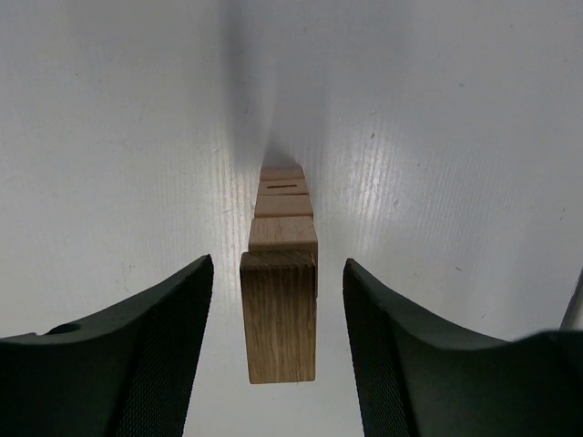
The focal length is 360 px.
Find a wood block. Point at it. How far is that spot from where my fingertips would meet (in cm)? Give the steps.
Where the fingertips would meet: at (275, 263), depth: about 14.9 cm
Wood block: at (278, 279), depth: about 14.3 cm
Ahead = object depth - fingertip depth = 14.3 - 14.9 = -0.6 cm
Right of the fingertips: about 0.1 cm
Down from the fingertips: about 0.6 cm
Distance = sqrt(ahead^2 + right^2 + down^2) = sqrt((-0.6)^2 + 0.1^2 + 0.6^2) = 0.9 cm
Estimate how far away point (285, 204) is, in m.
0.189
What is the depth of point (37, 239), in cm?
27.4
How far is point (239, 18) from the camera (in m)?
0.222
